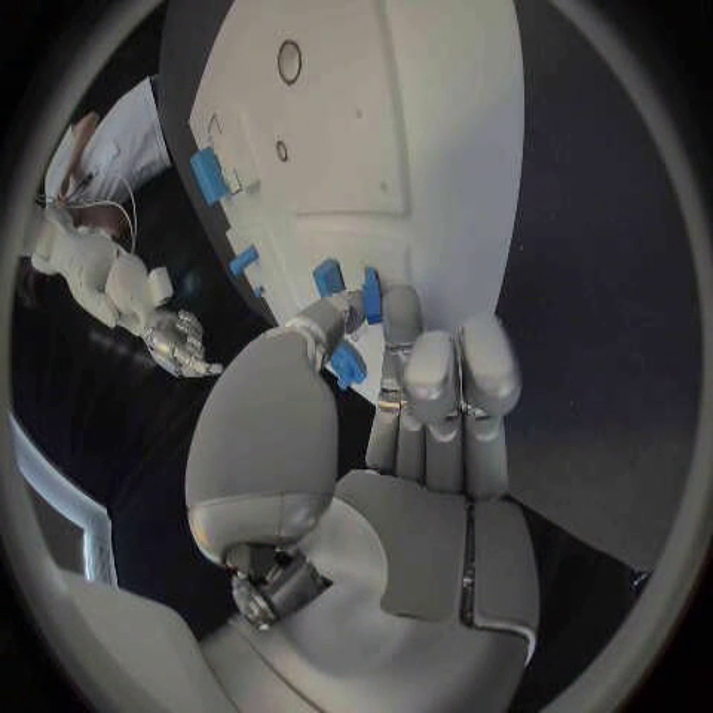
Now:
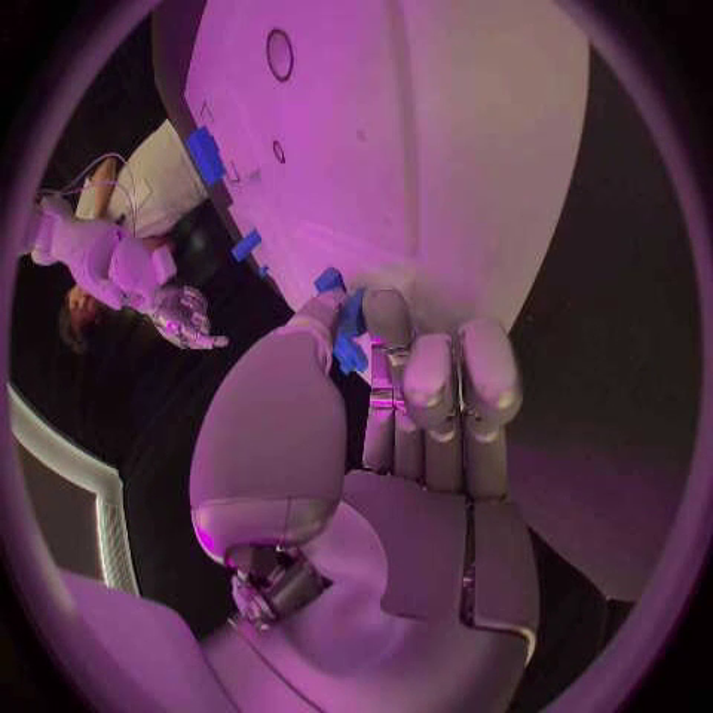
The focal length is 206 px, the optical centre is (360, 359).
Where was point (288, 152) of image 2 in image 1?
[292, 149]
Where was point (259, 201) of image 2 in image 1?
[258, 214]
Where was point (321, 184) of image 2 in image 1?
[322, 172]
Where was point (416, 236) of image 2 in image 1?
[411, 199]
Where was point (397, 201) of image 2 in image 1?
[392, 165]
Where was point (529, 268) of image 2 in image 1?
[513, 198]
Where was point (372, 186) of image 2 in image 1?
[369, 158]
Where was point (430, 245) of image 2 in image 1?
[423, 206]
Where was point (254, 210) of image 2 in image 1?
[252, 228]
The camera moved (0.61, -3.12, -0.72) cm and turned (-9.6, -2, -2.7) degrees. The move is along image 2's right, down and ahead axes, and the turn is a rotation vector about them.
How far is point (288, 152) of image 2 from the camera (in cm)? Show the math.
Match in image 1: (292, 149)
Lens distortion: too large to triangulate
Depth ~ 9.1 cm
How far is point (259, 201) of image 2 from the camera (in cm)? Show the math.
Match in image 1: (258, 214)
Lens distortion: too large to triangulate
Depth ~ 17.8 cm
